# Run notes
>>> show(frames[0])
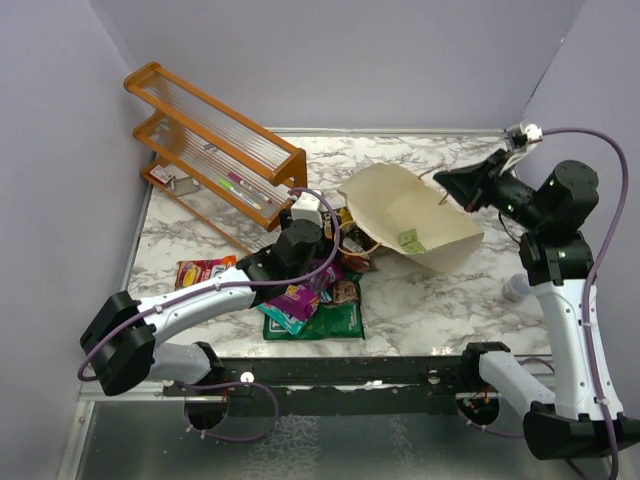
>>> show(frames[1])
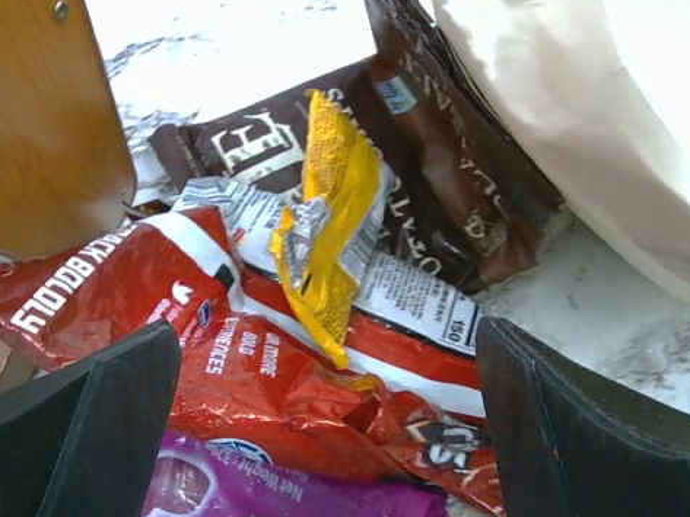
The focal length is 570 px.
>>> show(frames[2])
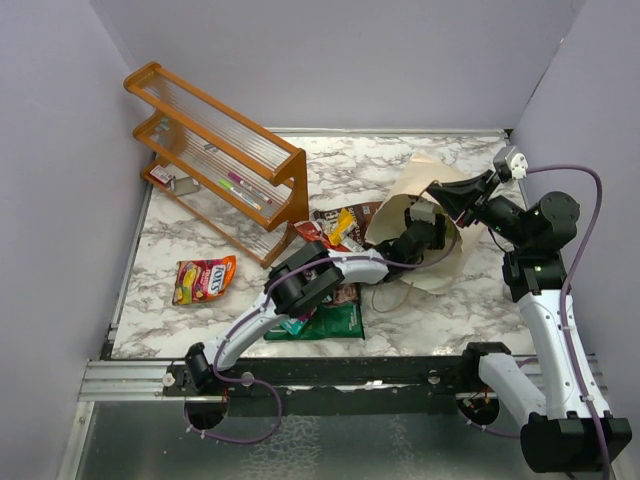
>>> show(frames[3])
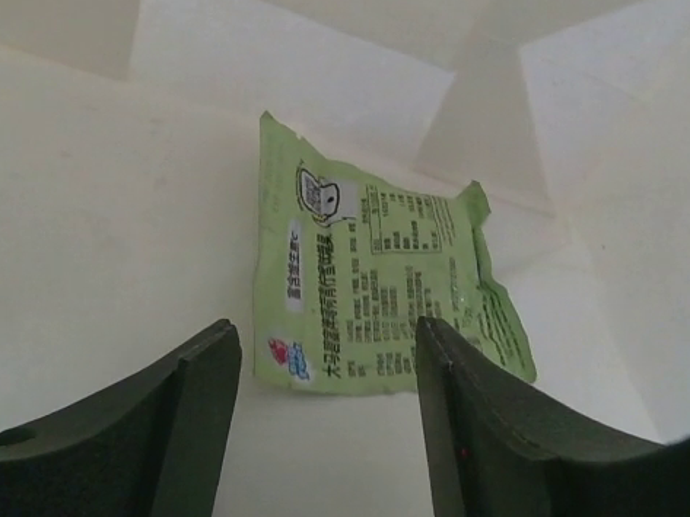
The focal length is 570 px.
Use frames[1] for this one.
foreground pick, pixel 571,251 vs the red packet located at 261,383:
the red packet located at 261,383
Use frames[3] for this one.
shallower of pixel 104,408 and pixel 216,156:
pixel 104,408
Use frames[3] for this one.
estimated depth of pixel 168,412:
0.091 meters
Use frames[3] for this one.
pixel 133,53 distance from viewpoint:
0.216 meters
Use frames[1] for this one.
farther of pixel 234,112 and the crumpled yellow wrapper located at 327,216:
pixel 234,112
